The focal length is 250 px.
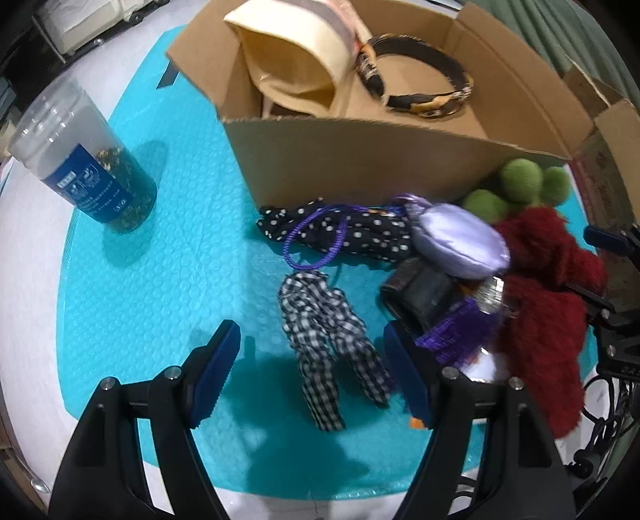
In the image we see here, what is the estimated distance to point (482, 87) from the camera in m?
0.174

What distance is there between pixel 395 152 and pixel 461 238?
0.052 metres

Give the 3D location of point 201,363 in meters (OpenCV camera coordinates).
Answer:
(-0.040, 0.038, 0.077)

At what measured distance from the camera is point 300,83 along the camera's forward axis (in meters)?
0.147

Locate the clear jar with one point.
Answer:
(84, 160)

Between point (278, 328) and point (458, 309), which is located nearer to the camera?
point (458, 309)

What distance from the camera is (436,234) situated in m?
0.108

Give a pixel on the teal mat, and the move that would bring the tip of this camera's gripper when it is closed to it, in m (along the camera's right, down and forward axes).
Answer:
(132, 320), offset (-0.134, 0.012, 0.013)

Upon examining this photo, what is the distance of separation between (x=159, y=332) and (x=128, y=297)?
4.0 centimetres

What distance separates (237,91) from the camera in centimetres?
10.1

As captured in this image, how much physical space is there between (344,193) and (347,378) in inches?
4.47

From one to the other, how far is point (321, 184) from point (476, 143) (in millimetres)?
86

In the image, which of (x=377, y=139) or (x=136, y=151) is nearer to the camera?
(x=377, y=139)

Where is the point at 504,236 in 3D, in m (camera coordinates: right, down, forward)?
(0.115, -0.013, 0.115)

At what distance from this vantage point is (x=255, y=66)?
12.7 centimetres

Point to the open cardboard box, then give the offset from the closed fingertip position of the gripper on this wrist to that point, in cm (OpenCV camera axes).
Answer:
(360, 160), offset (2.3, -8.1, -1.9)

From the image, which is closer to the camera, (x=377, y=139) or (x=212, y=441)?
(x=377, y=139)

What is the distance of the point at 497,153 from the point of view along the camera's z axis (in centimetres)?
9.4

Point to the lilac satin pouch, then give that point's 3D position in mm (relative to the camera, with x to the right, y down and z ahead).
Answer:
(460, 244), at (70, -6, 102)

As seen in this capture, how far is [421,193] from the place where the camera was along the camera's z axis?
0.481 feet

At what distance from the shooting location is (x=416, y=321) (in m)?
0.124

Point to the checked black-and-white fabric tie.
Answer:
(328, 340)
